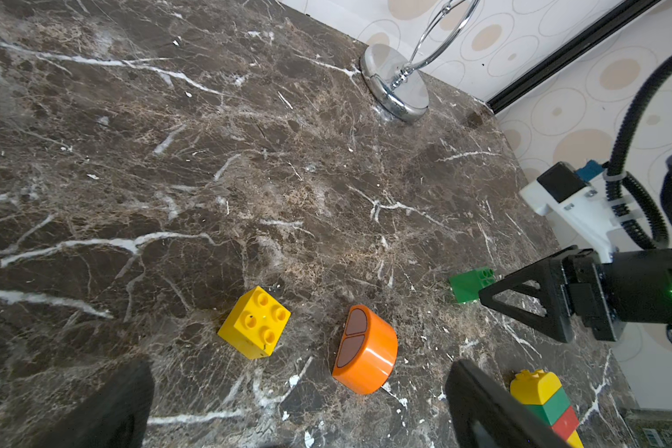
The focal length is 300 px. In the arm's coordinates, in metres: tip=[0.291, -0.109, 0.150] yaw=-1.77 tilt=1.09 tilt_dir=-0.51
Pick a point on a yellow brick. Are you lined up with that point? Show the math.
Yellow brick: pixel (252, 329)
Where the gripper would land if lowered vertically: (192, 388)
Gap right in the image ≈ 0.022 m
Gap up in the image ≈ 0.031 m
Image right, in the arm's axes = (cos(yaw), sin(yaw)) = (cos(-1.77), sin(-1.77)) = (-0.198, -0.980)
Image up, in the arm's axes = (-sin(yaw), cos(yaw)) = (0.980, -0.198)
Move = gap right · image right + gap up · image up = 0.022 · (-0.198, -0.980) + 0.031 · (0.980, -0.198) = (0.026, -0.028) m
Goal = tip + move = (0.291, -0.109) + (0.026, -0.028) = (0.317, -0.137) m
Length of the move = √(0.026² + (-0.028)²) = 0.038 m
Lined up (within 0.02 m)? 0.038 ≥ 0.02, so no
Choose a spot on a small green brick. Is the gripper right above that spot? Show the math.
Small green brick: pixel (477, 279)
Where the gripper would land if lowered vertically: (192, 388)
Gap right in the image ≈ 0.305 m
Gap up in the image ≈ 0.110 m
Image right, in the arm's axes = (cos(yaw), sin(yaw)) = (cos(-1.77), sin(-1.77)) = (-0.198, -0.980)
Image up, in the arm's axes = (-sin(yaw), cos(yaw)) = (0.980, -0.198)
Move = gap right · image right + gap up · image up = 0.305 · (-0.198, -0.980) + 0.110 · (0.980, -0.198) = (0.047, -0.321) m
Goal = tip + move = (0.291, -0.109) + (0.047, -0.321) = (0.338, -0.430) m
Length of the move = √(0.047² + (-0.321)²) = 0.324 m
Lined up (within 0.02 m)? 0.324 ≥ 0.02, so no
